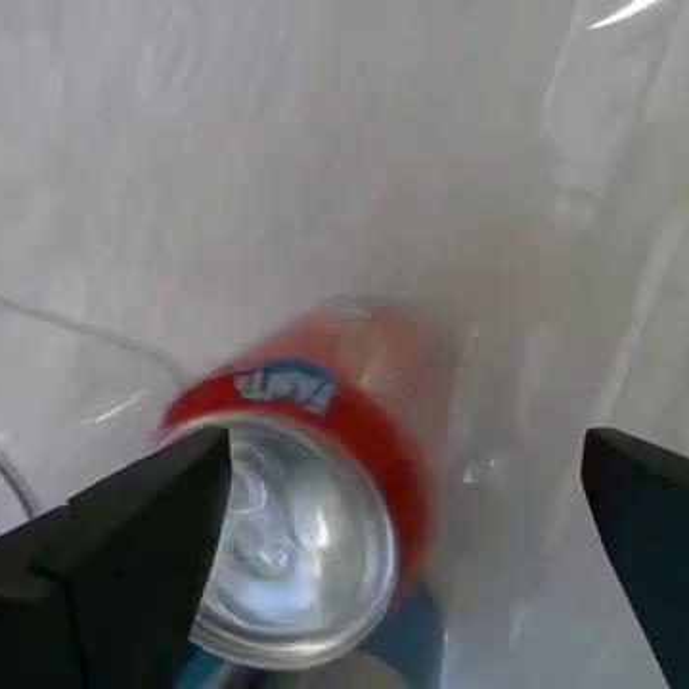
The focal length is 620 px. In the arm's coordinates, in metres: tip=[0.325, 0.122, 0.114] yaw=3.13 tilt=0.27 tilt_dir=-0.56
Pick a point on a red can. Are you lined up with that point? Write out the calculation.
Red can: pixel (311, 477)
Where the gripper would land: (466, 335)
Gap right in the picture ≈ -0.020 m
Gap up in the picture ≈ -0.005 m
Picture right, in the arm's axes = (cos(yaw), sin(yaw)) = (cos(3.13), sin(3.13)) = (-1.000, 0.012)
Picture up, in the arm's axes = (-sin(yaw), cos(yaw)) = (-0.012, -1.000)
Move = gap right × picture right + gap up × picture up = -0.020 × (-1.000, 0.012) + (-0.005) × (-0.012, -1.000) = (0.020, 0.005) m
Target = tip + move = (0.325, 0.122) + (0.020, 0.005) = (0.345, 0.127) m
Distance to move = √(0.020² + 0.005²) = 0.021 m
Lined up (within 0.02 m)? 0.021 ≥ 0.02, so no
